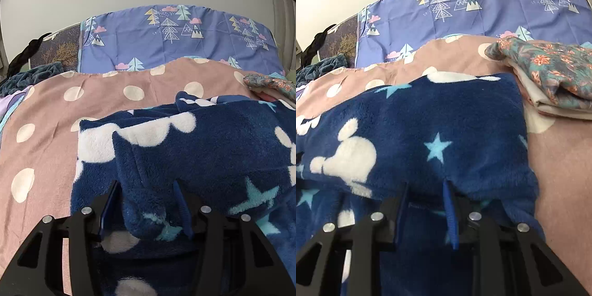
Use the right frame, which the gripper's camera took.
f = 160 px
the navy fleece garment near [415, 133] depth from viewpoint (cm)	12
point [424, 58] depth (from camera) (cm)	47
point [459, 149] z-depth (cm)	12
